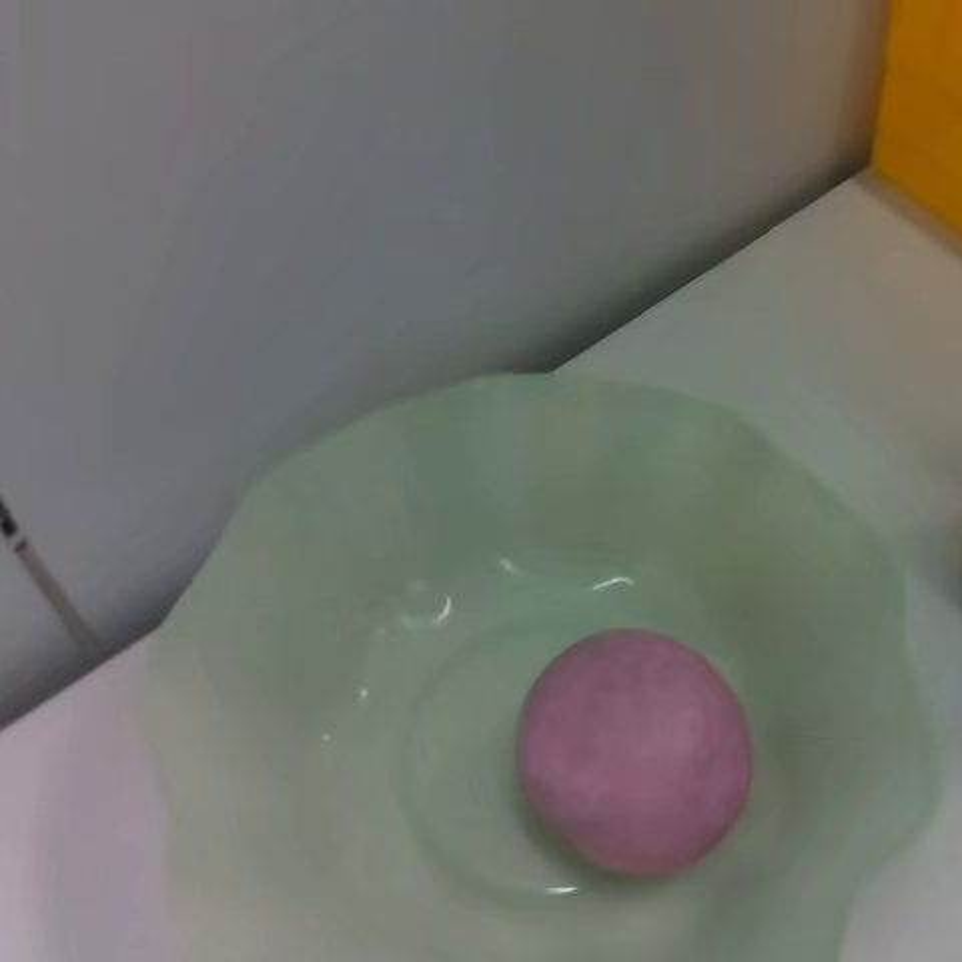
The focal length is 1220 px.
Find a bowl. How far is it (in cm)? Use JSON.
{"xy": [353, 650], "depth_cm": 38.8}
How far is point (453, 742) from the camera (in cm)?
38.0
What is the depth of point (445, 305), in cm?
42.4
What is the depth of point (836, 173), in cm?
53.8
